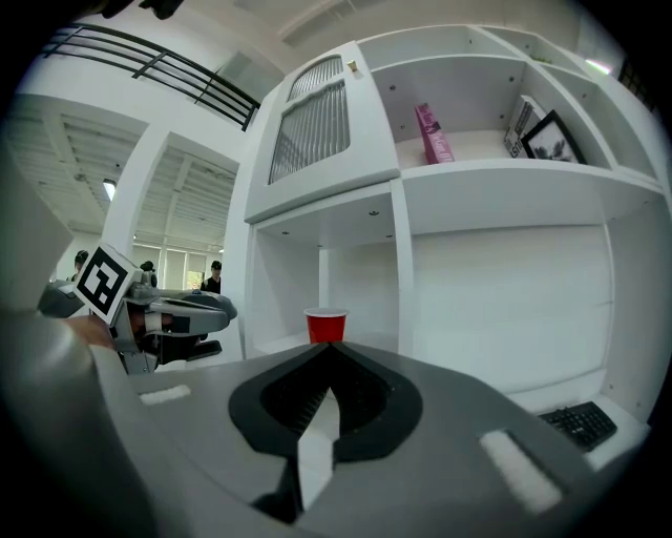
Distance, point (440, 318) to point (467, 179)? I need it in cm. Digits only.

32.7

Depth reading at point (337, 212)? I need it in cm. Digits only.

23.0

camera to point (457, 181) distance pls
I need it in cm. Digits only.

15.3

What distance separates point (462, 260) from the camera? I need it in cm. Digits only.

33.1

